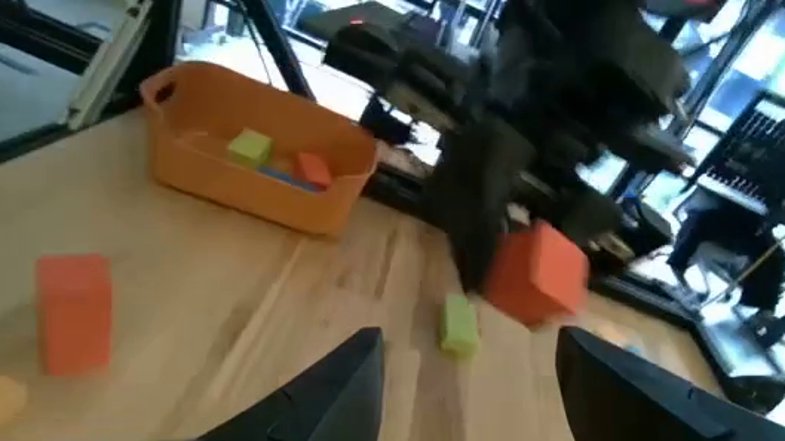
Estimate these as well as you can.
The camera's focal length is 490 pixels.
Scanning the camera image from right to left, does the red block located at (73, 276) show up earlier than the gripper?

No

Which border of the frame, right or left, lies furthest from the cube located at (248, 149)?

Right

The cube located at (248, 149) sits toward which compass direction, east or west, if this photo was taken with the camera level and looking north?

West

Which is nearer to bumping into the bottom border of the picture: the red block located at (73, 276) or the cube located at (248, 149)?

The red block

